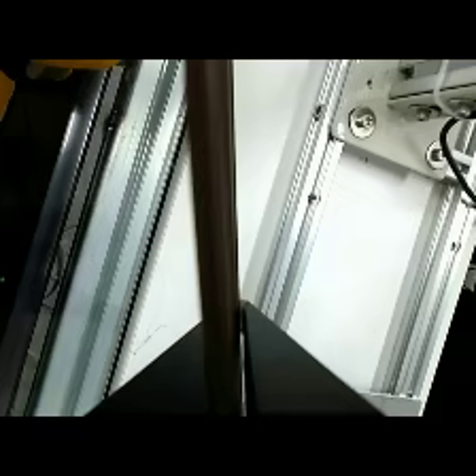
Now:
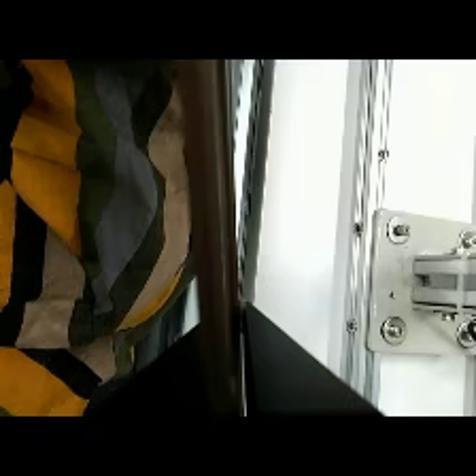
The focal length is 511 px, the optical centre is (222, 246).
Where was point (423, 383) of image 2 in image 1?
[381, 198]
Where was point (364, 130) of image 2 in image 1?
out of view
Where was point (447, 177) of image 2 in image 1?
out of view
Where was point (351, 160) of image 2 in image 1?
out of view
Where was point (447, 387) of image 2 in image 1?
[404, 210]
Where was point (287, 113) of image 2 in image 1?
out of view
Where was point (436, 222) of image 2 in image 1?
out of view
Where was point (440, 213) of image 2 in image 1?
out of view
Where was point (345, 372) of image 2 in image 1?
[301, 157]
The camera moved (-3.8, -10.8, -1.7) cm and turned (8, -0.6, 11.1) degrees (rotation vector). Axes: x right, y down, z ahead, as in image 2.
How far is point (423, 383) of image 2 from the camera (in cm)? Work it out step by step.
Same point in image 1: (381, 198)
Lens distortion: small
Corrected for the turn = (381, 198) rotated by (-8, 0.6, -11.1) degrees = (380, 239)
Parallax in y = 239 - 383 = -144 px
Pixels from centre = 239 - 246 = -7 px
Depth = (focal length * move down - pixels from centre * move ahead) / parallax = (511 * (-10.8) - (-7) * (-1.7)) / (-144) = (-5518.8 - 11.9) / (-144) = -5530.7 / (-144) = 38.4 cm
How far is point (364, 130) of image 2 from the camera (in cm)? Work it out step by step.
Same point in image 1: out of view, so can't triangulate
Estimated depth ~ 36.7 cm
